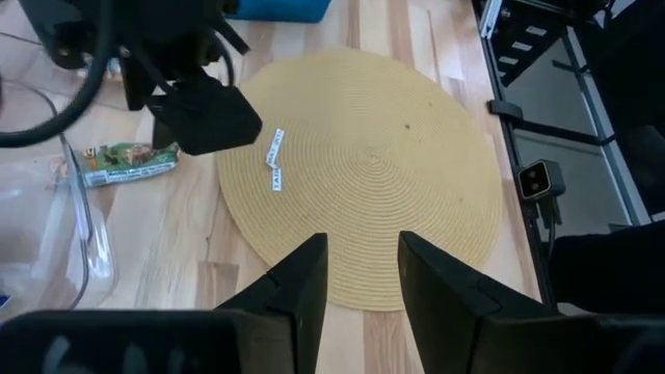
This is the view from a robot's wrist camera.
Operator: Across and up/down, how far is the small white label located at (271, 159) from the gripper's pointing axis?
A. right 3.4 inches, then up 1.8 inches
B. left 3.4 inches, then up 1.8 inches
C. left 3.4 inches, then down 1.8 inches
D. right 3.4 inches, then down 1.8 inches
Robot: C. left 3.4 inches, then down 1.8 inches
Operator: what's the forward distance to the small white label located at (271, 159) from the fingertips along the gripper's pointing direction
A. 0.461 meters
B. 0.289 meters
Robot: B. 0.289 meters
